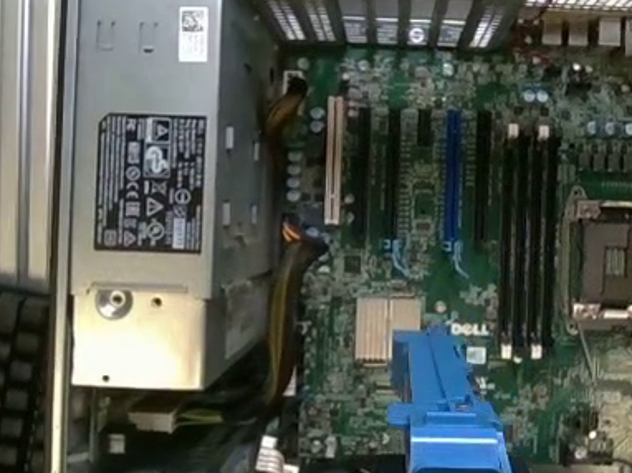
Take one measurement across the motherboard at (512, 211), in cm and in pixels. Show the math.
True size ≈ 27.8 cm
Edges: (510, 447), (514, 50)
Size in the image = √((514 - 510)² + (447 - 50)²) = 397 px
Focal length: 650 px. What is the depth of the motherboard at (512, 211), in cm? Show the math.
Distance from the camera = focal length × true size / size in the image = 650 × 27.8 / 397 = 45.5 cm
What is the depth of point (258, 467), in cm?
39.1
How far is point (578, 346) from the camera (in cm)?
45.6
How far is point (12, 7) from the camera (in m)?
0.467
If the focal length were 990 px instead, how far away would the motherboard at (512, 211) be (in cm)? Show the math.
Distance from the camera = focal length × true size / size in the image = 990 × 27.8 / 397 = 69.3 cm
